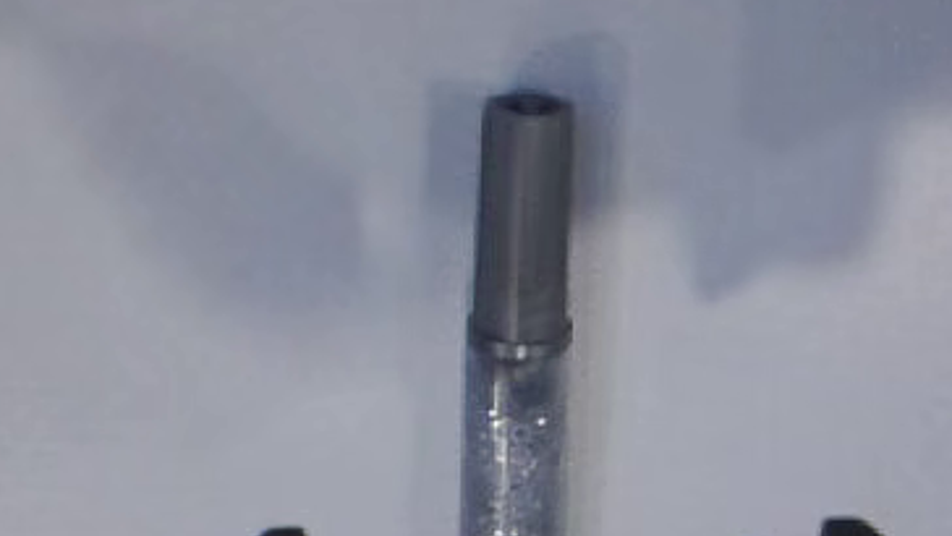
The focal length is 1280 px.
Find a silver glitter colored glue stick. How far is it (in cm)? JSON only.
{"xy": [516, 495], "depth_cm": 17.5}
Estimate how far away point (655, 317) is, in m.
0.17
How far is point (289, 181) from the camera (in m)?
0.17
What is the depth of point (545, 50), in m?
0.16
